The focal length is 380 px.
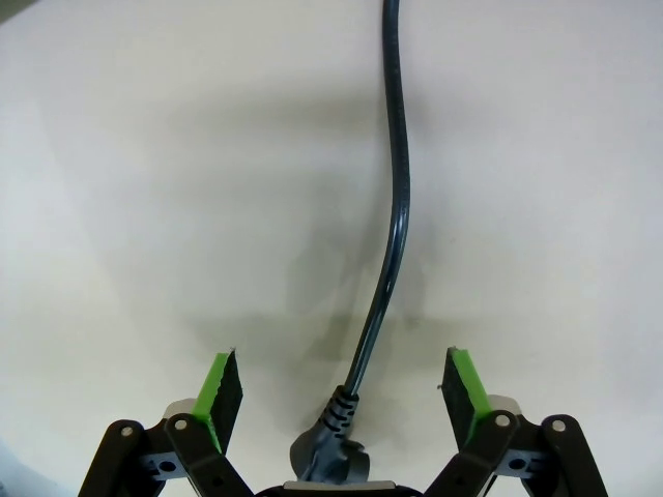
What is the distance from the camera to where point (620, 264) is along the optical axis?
14.7 centimetres

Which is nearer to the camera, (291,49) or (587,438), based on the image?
(291,49)

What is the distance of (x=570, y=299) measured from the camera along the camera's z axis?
6.09 inches

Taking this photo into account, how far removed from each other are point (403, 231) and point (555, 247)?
7.3 centimetres

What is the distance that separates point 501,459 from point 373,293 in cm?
9.5

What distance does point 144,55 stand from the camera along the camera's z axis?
140mm

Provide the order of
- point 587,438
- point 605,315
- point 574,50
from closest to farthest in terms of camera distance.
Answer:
point 574,50 → point 605,315 → point 587,438

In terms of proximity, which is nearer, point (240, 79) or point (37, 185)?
point (240, 79)

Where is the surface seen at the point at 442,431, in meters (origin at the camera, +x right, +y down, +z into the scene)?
(0.060, 0.095, 0.183)

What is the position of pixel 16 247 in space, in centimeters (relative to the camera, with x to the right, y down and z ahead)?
(-20.2, -0.5, 18.0)

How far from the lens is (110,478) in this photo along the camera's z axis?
68 mm

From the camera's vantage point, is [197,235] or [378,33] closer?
[378,33]

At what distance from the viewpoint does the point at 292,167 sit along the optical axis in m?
0.15

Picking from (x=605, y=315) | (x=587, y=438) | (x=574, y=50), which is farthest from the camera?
(x=587, y=438)

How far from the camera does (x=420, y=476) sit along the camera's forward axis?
196 millimetres

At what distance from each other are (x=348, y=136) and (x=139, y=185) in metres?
0.10

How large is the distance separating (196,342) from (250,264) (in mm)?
54

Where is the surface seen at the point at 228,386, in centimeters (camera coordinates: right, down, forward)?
(-3.6, 4.5, 12.3)

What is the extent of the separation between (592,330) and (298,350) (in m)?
0.15

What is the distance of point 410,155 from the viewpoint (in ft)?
0.47

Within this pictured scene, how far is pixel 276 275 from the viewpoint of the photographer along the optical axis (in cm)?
16.5

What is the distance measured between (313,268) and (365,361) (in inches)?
1.83

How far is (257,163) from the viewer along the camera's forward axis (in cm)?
15.1
